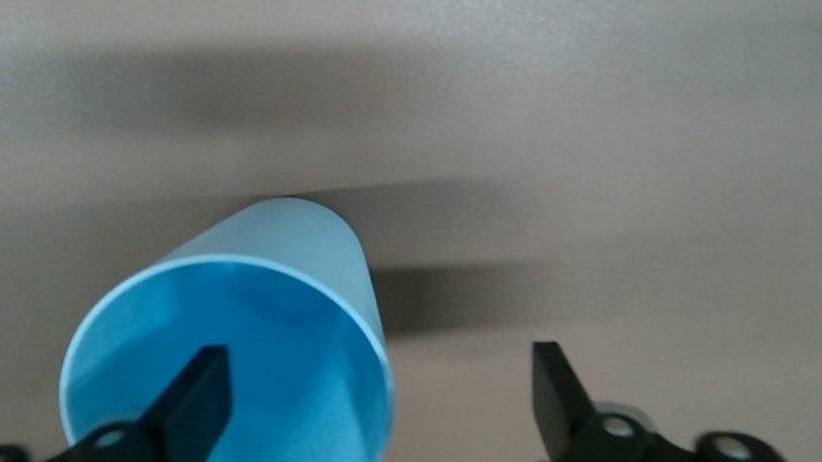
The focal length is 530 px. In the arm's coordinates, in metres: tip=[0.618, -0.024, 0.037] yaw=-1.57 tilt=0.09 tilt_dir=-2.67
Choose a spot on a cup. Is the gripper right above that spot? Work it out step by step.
Cup: pixel (273, 285)
Where the gripper would land: (383, 350)
Offset right in the image ~ -0.042 m
Offset up in the image ~ 0.004 m
Image right, in the arm's axes = (cos(yaw), sin(yaw)) = (cos(-1.57), sin(-1.57)) = (0.001, -1.000)
Image up, in the arm's axes = (-sin(yaw), cos(yaw)) = (1.000, 0.001)
Move = offset right * image right + offset up * image up = -0.042 * (0.001, -1.000) + 0.004 * (1.000, 0.001) = (0.004, 0.042) m
Target = tip + move = (0.618, -0.024) + (0.004, 0.042) = (0.622, 0.018) m
Distance to move = sqrt(0.004**2 + 0.042**2) = 0.042 m
Lined up (within 0.02 m)? 0.042 >= 0.02, so no
